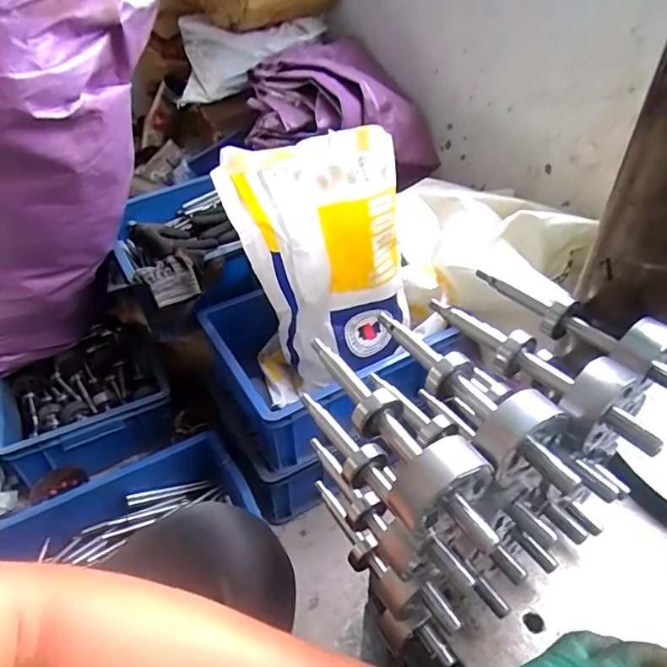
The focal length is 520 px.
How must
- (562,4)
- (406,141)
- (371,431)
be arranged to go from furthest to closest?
(406,141) > (562,4) > (371,431)

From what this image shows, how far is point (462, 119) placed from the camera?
1145 millimetres

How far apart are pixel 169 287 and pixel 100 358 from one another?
0.373 m

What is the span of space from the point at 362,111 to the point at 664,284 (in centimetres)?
78.4

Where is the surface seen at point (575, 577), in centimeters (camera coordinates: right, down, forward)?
(19.3, 19.4, 41.7)

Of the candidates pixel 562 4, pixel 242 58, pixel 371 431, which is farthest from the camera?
pixel 242 58

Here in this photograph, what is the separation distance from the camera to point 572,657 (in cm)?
33.0

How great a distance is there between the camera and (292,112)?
1.114m

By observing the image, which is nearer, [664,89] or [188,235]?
[664,89]

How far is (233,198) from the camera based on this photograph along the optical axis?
29.11 inches

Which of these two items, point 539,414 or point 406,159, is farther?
point 406,159

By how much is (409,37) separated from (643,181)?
3.544ft

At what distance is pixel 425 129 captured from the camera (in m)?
1.202

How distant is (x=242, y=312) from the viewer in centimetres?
94.8

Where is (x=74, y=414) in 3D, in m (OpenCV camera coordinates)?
(-0.481, 0.151, 0.973)

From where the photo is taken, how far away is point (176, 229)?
0.999 m

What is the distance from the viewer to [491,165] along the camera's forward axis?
3.772ft

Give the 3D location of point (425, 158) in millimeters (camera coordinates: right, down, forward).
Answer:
(208, -395, 1179)

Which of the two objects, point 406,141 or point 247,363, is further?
point 406,141

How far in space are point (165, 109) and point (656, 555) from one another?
1.315 m

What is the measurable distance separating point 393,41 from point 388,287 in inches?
28.94

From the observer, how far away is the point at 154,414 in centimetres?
95.2

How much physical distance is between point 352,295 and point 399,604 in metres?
0.520
